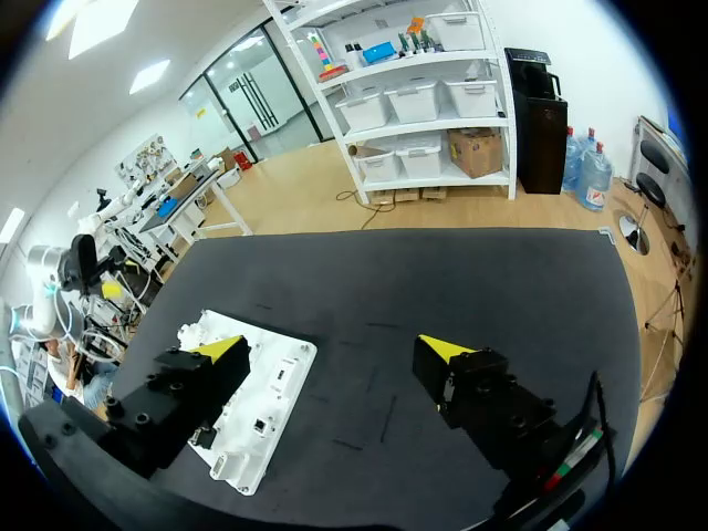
Camera distance of pixel (x=178, y=147)? -> It's roughly 301.4 cm from the lens.
How far does the camera sit from pixel (x=367, y=101)? -> Pixel (x=367, y=101) sits about 118.2 cm away.
Need depth of pixel (x=233, y=253) from the camera. -> Estimated at 57.1 cm.
Is the distance from the camera to pixel (x=413, y=405) smaller than the distance from the camera to pixel (x=367, y=184)? (yes/no) -> yes
